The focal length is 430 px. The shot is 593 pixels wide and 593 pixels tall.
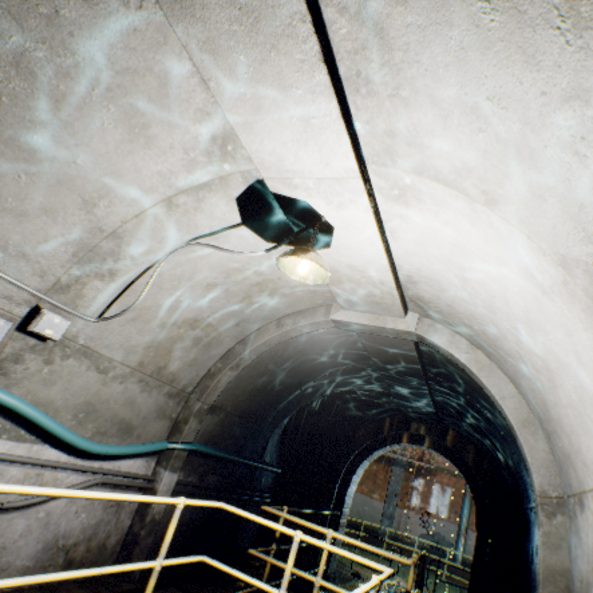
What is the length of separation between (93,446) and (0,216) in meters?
2.40

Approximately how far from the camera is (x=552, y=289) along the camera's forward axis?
8.15ft

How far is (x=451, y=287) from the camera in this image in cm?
390

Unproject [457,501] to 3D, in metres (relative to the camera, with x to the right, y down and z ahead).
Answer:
(8.78, 11.22, 22.82)

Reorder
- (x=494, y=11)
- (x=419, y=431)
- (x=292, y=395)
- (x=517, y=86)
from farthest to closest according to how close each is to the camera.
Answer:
(x=419, y=431) → (x=292, y=395) → (x=517, y=86) → (x=494, y=11)

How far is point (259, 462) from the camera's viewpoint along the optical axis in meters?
7.55

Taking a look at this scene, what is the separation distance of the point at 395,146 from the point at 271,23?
1022 millimetres

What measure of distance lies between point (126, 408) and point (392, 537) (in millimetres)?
22638

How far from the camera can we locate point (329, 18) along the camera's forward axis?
2193 mm

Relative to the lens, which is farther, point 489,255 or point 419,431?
point 419,431

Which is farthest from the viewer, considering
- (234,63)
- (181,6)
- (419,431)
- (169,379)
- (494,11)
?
(419,431)

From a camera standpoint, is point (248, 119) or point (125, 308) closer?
point (248, 119)

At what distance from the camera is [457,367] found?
5905 millimetres

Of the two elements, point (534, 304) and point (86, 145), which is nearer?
point (534, 304)

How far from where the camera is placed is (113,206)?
3.57 m

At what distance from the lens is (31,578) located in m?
2.51

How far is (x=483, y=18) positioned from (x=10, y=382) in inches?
163

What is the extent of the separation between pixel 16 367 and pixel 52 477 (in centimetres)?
124

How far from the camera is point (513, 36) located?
1.63 metres

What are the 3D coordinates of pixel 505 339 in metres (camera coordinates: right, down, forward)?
(1.85, 0.39, 3.75)

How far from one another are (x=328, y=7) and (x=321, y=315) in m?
3.78

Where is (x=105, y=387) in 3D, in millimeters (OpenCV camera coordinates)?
(-2014, 968, 4505)

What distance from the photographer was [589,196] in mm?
1759
